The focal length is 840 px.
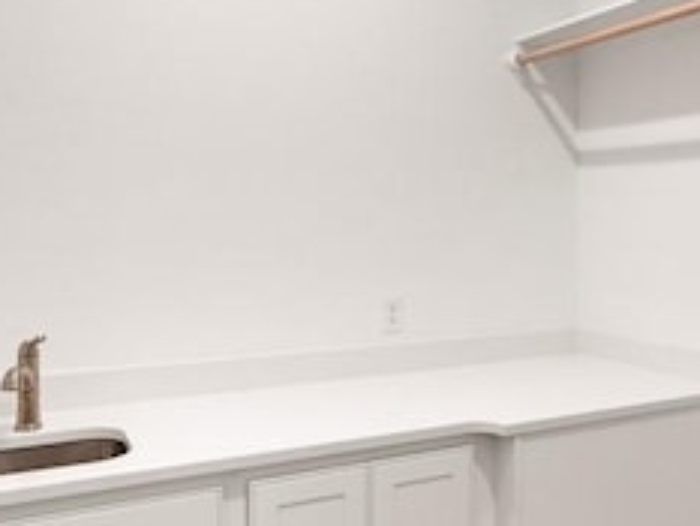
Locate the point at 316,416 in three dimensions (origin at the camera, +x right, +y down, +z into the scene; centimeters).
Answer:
(-7, 37, 205)

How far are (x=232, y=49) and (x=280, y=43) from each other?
0.14 metres

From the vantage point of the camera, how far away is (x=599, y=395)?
7.07 feet

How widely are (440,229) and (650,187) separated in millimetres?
659

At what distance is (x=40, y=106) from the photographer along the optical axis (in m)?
2.13

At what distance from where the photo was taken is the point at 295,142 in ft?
7.84

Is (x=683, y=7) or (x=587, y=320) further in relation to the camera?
(x=587, y=320)

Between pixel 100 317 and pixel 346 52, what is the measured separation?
100 centimetres

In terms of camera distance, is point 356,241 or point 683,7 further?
point 356,241

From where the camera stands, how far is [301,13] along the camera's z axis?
7.82 ft

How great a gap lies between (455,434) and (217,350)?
72 cm

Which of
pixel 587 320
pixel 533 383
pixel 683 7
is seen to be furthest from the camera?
pixel 587 320

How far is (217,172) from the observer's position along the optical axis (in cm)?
231

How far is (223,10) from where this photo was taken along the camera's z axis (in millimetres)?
2296

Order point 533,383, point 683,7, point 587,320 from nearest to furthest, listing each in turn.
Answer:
1. point 683,7
2. point 533,383
3. point 587,320

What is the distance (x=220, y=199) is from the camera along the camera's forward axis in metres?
2.31

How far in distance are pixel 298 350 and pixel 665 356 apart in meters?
1.07

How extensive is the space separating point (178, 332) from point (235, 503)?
0.63 m

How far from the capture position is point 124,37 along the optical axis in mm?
2198

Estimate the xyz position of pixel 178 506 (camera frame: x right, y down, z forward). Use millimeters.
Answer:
(-328, 478, 1719)

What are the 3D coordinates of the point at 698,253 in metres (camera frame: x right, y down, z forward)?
(1.00, -0.03, 2.29)

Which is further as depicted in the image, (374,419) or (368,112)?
(368,112)

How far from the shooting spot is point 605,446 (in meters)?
2.02
